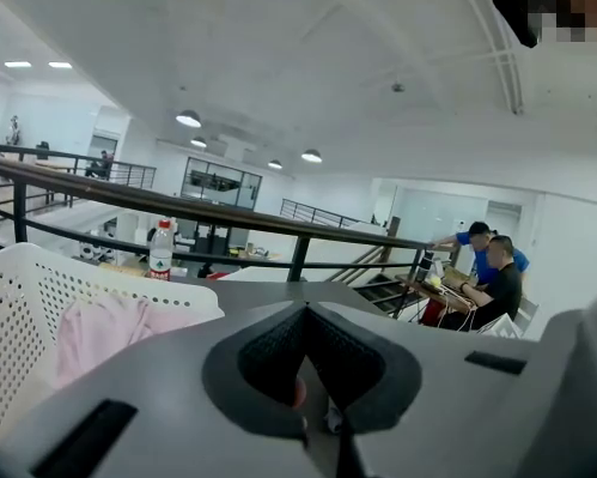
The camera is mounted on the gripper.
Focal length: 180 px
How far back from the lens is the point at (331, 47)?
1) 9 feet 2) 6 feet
2
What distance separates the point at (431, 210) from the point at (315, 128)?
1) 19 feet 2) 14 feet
2
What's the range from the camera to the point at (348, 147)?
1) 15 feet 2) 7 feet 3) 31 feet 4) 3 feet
1
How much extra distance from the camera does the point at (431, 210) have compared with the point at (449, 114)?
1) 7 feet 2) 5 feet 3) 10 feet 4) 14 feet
1
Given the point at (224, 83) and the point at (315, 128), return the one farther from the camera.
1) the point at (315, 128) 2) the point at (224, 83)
1
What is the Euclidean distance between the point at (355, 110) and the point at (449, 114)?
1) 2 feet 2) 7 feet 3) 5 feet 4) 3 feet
2
